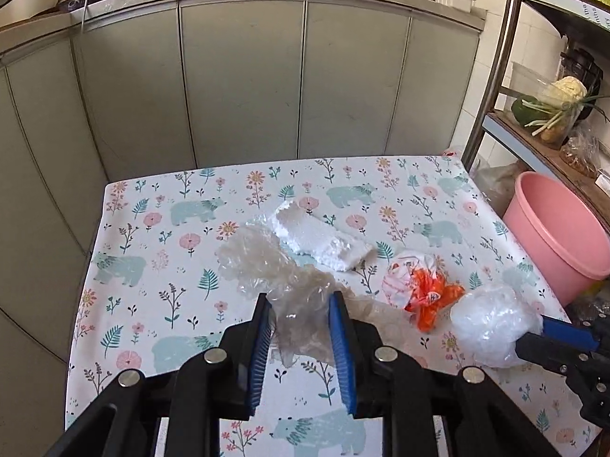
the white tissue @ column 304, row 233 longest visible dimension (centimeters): 9
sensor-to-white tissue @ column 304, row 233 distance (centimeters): 28
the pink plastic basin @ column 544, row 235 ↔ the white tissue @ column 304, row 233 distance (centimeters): 30
